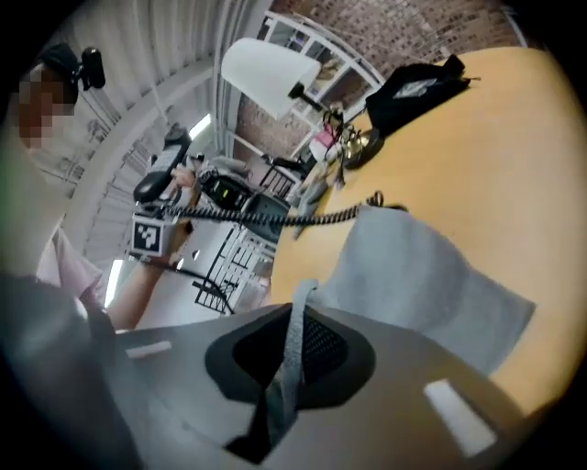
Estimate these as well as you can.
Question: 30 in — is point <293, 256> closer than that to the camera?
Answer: Yes

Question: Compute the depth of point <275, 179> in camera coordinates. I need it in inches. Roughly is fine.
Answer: Around 147 in

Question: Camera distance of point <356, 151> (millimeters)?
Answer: Around 277 mm

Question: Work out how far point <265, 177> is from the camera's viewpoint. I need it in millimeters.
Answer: Around 3654 mm

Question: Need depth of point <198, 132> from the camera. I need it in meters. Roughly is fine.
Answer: Around 1.79 m

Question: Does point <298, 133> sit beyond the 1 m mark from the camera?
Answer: Yes

